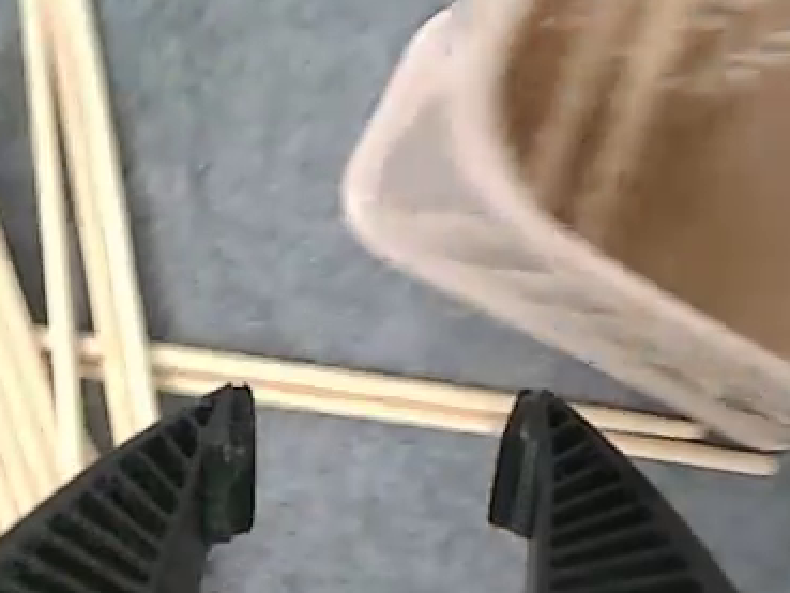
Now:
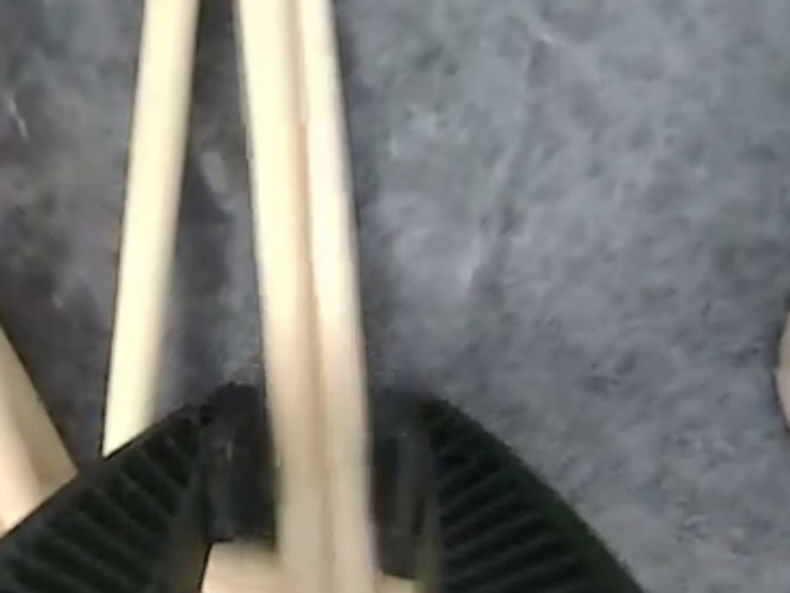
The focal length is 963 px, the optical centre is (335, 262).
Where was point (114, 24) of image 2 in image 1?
[6, 109]
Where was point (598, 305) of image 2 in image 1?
[253, 200]
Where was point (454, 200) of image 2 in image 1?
[174, 161]
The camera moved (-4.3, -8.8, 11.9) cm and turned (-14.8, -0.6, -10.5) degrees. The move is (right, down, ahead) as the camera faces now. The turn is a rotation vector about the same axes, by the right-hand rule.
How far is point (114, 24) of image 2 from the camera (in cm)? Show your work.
Match in image 1: (6, 109)
Lens distortion: small
With the camera's turn undone = (6, 109) rotated by (14.8, 0.6, 10.5) degrees = (49, -225)
Parallax in y = -225 - 24 = -249 px
Pixels from centre = -225 - 262 = -487 px
Depth = (focal length * move down - pixels from centre * move ahead) / parallax = (963 * (-8.8) - (-487) * 11.9) / (-249) = (-8474.4 - (-5795.3)) / (-249) = -2679.1 / (-249) = 10.8 cm
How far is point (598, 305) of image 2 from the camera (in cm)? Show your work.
Match in image 1: (253, 200)
Lens distortion: small
With the camera's turn undone = (253, 200) rotated by (14.8, 0.6, 10.5) degrees = (296, -72)
Parallax in y = -72 - 305 = -377 px
Pixels from centre = -72 - 262 = -334 px
Depth = (focal length * move down - pixels from centre * move ahead) / parallax = (963 * (-8.8) - (-334) * 11.9) / (-377) = (-8474.4 - (-3974.6)) / (-377) = -4499.8 / (-377) = 11.9 cm
